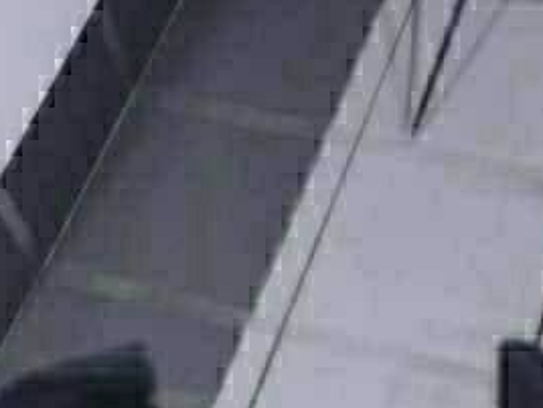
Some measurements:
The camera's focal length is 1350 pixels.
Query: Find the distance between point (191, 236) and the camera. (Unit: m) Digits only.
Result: 1.60
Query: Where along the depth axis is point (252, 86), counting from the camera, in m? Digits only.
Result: 1.72
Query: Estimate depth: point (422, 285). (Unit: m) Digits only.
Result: 1.52
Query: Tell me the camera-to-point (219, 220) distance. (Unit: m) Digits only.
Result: 1.61
